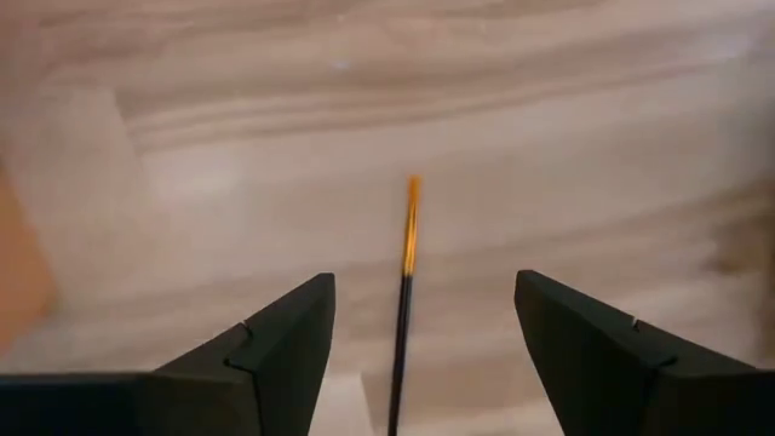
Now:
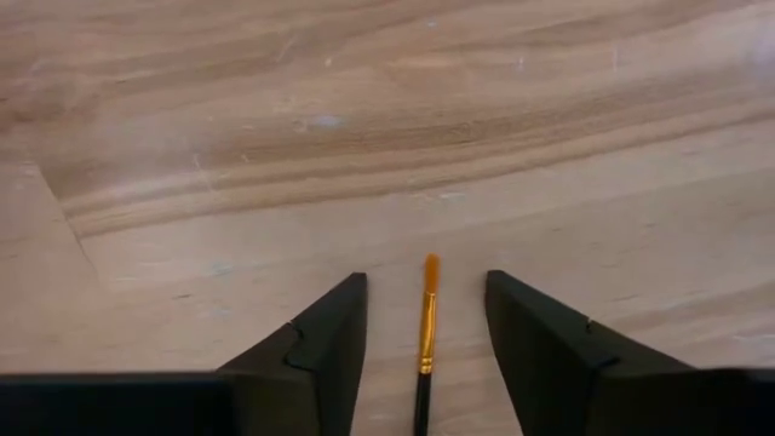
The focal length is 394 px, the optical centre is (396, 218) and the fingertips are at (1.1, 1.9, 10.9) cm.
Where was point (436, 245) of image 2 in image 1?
[418, 168]
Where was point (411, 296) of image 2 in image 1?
[396, 210]
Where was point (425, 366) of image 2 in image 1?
[408, 269]
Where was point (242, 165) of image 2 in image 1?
[271, 97]
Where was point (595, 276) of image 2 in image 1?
[534, 197]
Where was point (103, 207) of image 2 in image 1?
[160, 128]
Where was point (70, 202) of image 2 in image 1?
[134, 123]
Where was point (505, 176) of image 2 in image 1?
[471, 113]
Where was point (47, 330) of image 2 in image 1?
[109, 227]
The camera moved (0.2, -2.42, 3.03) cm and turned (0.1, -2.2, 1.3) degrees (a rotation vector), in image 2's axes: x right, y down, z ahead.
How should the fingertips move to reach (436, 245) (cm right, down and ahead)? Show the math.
Match in image 1: (418, 168)
Lens distortion: small
Without the rotation = (418, 168) rotated by (-0.1, 2.2, -1.3) degrees = (432, 168)
Parallax in y = 168 - 245 = -77 px
Pixels from centre = 168 - 218 = -50 px
Depth = (focal length * move down - pixels from centre * move ahead) / parallax = (394 * (-2.42) - (-50) * 3.03) / (-77) = (-953.48 - (-151.5)) / (-77) = -801.98 / (-77) = 10.4 cm
Right of the camera = (x - centre x) * depth / focal length = (436 - 396) * 10.4 / 394 = 1.1 cm
Down from the camera = (y - centre y) * depth / focal length = (245 - 218) * 10.4 / 394 = 0.7 cm
Offset = (right, down, depth) - fingertips = (1.1, 0.7, 10.4) - (1.1, 1.9, 10.9) = (0.0, -1.2, -0.5) cm
Is that point where the fingertips would close? maybe
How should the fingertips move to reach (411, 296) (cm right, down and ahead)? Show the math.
Match in image 1: (396, 210)
Lens distortion: small
Without the rotation = (396, 210) rotated by (-0.1, 2.2, -1.3) degrees = (411, 211)
Parallax in y = 211 - 296 = -85 px
Pixels from centre = 211 - 218 = -7 px
Depth = (focal length * move down - pixels from centre * move ahead) / parallax = (394 * (-2.42) - (-7) * 3.03) / (-85) = (-953.48 - (-21.21)) / (-85) = -932.27 / (-85) = 11.0 cm
Right of the camera = (x - centre x) * depth / focal length = (411 - 396) * 11.0 / 394 = 0.4 cm
Down from the camera = (y - centre y) * depth / focal length = (296 - 218) * 11.0 / 394 = 2.2 cm
Offset = (right, down, depth) - fingertips = (0.4, 2.2, 11.0) - (1.1, 1.9, 10.9) = (-0.7, 0.3, 0.1) cm
Is that point where the fingertips would close? yes
